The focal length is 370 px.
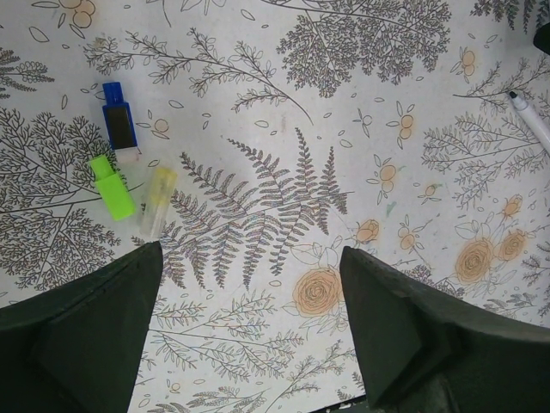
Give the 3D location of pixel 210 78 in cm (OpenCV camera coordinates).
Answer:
(-3.6, -7.1, 20.5)

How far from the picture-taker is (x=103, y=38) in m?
0.18

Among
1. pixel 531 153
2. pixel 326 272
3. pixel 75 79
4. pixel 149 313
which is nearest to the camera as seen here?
pixel 149 313

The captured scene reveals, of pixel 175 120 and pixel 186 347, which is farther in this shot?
pixel 186 347

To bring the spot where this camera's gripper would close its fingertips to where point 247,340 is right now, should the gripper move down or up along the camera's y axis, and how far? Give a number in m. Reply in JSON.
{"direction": "down", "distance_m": 0.076}

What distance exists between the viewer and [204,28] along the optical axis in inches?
7.72

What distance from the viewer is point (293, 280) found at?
0.26m

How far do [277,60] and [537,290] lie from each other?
1.099 feet

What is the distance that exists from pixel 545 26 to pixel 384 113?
0.421 feet

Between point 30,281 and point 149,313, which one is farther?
point 30,281

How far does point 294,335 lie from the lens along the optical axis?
0.28 meters

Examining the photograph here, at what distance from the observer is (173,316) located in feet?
0.78

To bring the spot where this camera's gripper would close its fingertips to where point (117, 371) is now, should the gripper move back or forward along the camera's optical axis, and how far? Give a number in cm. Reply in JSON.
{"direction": "back", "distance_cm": 4.7}

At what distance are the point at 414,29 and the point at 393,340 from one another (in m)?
0.21

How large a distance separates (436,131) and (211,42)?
0.553ft

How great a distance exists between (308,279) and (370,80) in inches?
5.52

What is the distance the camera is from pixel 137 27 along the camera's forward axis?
18.5 centimetres

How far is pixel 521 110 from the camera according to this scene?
28.3 centimetres

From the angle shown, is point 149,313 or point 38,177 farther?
point 38,177

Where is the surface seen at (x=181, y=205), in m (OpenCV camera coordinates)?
(-0.056, -0.001, 0.219)

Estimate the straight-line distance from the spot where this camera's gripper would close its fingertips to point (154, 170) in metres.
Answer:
0.09

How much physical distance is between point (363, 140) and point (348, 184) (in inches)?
1.20

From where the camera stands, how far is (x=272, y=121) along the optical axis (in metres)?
0.22

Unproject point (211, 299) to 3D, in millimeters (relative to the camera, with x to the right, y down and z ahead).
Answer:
(-42, 62, 244)

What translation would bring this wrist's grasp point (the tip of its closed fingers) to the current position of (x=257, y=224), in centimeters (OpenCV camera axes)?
(-0.1, -0.9, 9.1)

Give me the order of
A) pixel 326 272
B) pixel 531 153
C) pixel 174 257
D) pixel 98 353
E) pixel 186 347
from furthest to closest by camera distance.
pixel 531 153 → pixel 326 272 → pixel 186 347 → pixel 174 257 → pixel 98 353

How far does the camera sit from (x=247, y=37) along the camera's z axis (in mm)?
205
